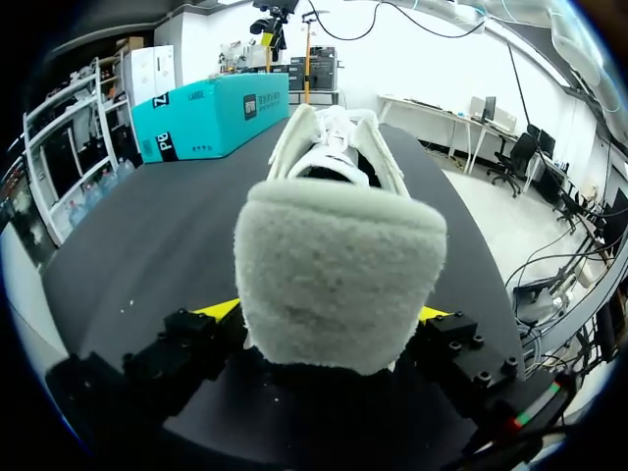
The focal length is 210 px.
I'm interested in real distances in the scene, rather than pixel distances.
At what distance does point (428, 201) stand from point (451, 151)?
3294mm

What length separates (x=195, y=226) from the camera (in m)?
0.197

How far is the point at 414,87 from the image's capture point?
85.75 inches

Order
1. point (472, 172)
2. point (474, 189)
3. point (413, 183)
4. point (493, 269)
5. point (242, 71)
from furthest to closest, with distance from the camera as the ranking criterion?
point (472, 172) → point (242, 71) → point (474, 189) → point (413, 183) → point (493, 269)

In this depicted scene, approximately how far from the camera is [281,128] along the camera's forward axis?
489mm

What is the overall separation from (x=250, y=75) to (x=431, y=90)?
3.010m

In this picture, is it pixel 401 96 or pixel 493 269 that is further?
pixel 401 96

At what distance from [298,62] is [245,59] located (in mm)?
969

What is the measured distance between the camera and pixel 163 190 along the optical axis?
10.21 inches

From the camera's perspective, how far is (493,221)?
147.3 centimetres

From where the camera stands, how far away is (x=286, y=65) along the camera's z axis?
2.025m

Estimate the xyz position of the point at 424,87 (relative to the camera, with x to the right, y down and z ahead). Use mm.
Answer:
(1497, -2024, 2132)

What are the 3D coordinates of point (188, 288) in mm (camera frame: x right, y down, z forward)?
(-106, 48, 140)

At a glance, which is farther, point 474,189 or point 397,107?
point 397,107

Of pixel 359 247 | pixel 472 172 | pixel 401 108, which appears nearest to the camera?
pixel 359 247

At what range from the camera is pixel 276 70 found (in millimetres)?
2050

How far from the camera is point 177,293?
13.5cm

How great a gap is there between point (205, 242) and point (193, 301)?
0.066 m

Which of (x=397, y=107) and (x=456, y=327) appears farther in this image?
(x=397, y=107)

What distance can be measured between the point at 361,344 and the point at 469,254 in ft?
0.624

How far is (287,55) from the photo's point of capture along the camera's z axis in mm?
1973

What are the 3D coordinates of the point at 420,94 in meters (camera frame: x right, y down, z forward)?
(1.449, -1.937, 2.221)

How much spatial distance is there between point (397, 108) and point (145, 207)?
3211mm
